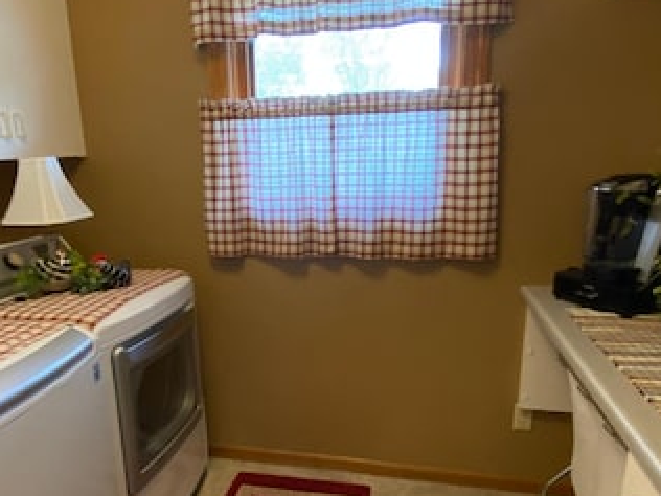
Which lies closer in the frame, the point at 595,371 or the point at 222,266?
the point at 595,371

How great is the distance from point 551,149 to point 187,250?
4.76ft

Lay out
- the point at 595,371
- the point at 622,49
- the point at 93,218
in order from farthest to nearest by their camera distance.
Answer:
1. the point at 93,218
2. the point at 622,49
3. the point at 595,371

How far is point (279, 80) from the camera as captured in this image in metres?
2.20

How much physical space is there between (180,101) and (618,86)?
1.57 meters

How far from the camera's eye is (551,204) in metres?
2.13

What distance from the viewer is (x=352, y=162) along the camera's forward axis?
7.07ft

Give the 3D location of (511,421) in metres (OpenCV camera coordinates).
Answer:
(0.72, 0.71, 2.29)

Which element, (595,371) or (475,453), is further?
(475,453)

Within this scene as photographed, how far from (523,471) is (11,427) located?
198 cm

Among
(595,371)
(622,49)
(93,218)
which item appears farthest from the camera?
(93,218)

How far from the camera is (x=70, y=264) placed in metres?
1.97

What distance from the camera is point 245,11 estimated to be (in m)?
2.13

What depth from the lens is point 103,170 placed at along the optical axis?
2382 millimetres

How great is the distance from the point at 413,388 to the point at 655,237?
104 centimetres

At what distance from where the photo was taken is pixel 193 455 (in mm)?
2181

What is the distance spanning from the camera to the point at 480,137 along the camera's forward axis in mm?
2063

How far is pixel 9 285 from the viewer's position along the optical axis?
190cm

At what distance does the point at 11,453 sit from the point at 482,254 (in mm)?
1643

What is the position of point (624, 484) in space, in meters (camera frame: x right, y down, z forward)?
(0.57, 0.47, 1.13)

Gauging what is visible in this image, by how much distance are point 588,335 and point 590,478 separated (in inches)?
14.7

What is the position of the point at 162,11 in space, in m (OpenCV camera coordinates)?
(-0.66, -0.90, 2.23)
